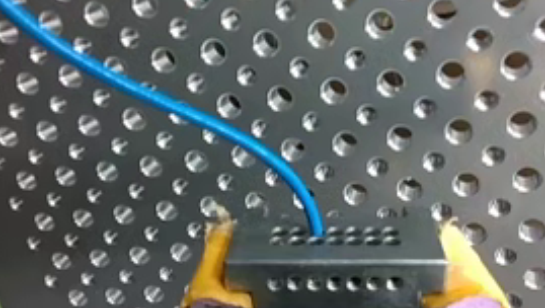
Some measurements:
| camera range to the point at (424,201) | 21.7 centimeters |
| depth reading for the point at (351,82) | 20.7 centimeters |
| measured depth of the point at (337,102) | 21.2 centimeters |
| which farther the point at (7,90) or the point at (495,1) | the point at (7,90) |
